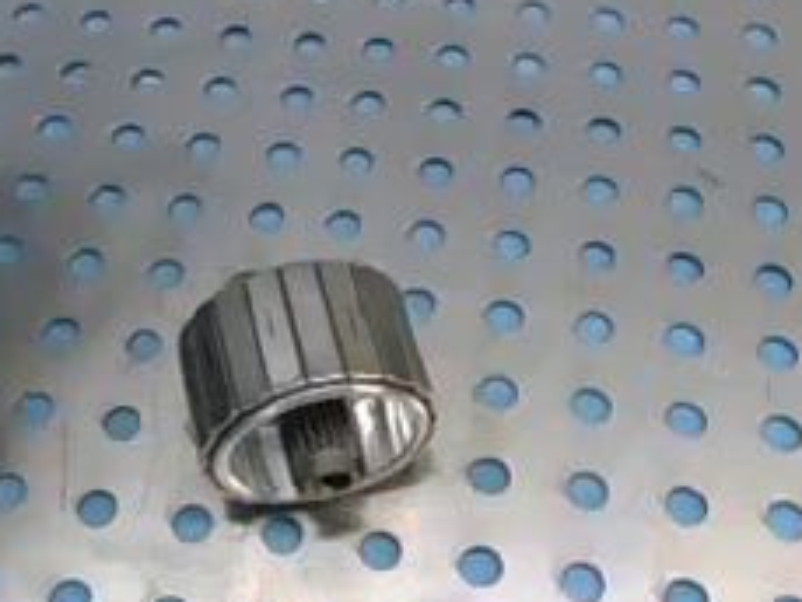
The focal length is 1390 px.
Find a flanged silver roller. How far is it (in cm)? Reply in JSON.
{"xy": [302, 365], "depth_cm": 19.2}
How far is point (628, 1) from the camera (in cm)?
28.6
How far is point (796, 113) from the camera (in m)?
0.26
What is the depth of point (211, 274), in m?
0.24
